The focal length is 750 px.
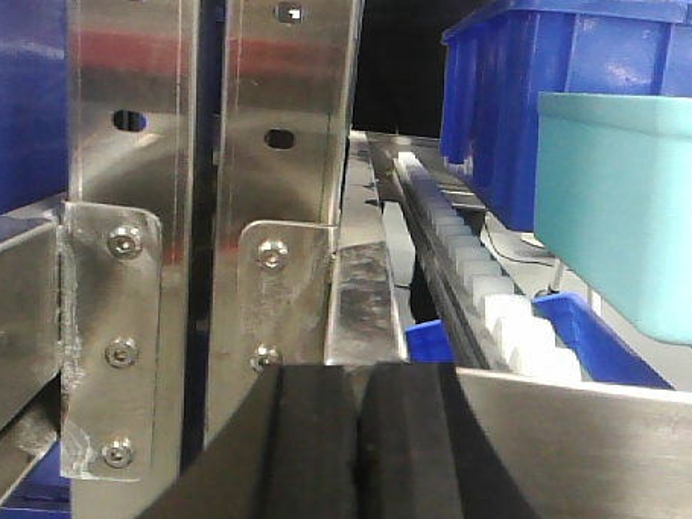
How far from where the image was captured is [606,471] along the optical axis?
21.2 centimetres

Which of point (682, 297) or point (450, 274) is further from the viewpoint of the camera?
point (450, 274)

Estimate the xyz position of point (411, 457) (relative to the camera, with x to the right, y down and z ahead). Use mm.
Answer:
(7, 23, 89)

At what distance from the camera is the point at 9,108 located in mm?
353

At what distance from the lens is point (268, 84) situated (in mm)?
284

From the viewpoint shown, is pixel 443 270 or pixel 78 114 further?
pixel 443 270

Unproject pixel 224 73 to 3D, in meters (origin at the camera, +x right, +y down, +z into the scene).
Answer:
(-0.046, -0.071, 0.282)

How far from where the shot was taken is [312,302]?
0.314 m

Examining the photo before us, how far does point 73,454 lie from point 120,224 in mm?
107

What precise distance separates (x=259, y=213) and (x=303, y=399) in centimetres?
20.4

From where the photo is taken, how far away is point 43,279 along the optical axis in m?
0.292

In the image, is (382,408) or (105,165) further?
(105,165)

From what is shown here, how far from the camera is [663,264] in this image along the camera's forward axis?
336mm

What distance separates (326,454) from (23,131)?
330 millimetres

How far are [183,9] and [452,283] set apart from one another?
0.833ft

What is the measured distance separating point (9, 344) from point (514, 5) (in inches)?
16.77

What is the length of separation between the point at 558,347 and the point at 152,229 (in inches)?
6.94

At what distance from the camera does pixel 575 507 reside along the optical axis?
0.710ft

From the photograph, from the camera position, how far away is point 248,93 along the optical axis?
0.934 feet

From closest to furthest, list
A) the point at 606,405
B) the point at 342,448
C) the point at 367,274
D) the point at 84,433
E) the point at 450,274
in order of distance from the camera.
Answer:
the point at 342,448 → the point at 606,405 → the point at 367,274 → the point at 84,433 → the point at 450,274

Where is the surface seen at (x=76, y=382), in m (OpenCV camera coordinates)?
(-0.112, 0.051, 0.319)

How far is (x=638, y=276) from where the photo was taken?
1.150ft

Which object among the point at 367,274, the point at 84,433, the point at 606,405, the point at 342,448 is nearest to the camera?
the point at 342,448
